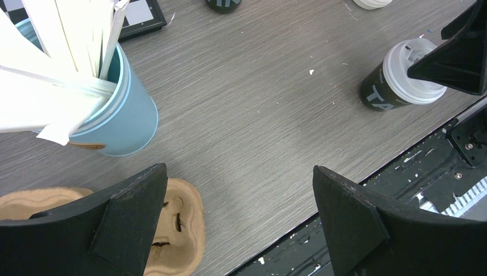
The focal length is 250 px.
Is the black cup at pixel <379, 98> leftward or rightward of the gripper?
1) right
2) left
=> 1)
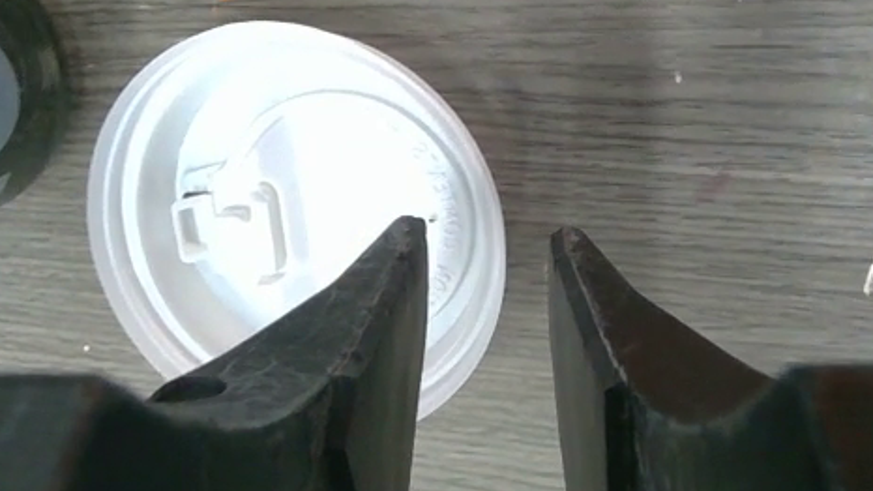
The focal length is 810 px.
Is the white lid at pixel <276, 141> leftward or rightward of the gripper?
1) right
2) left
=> 2)
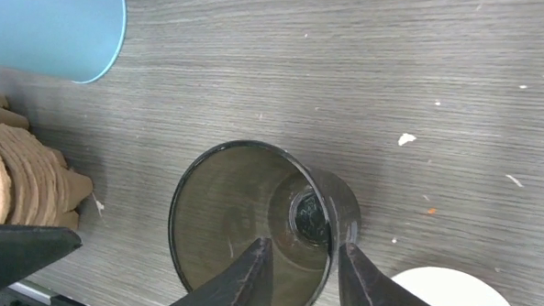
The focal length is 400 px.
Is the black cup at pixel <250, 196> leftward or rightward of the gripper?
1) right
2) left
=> 2)
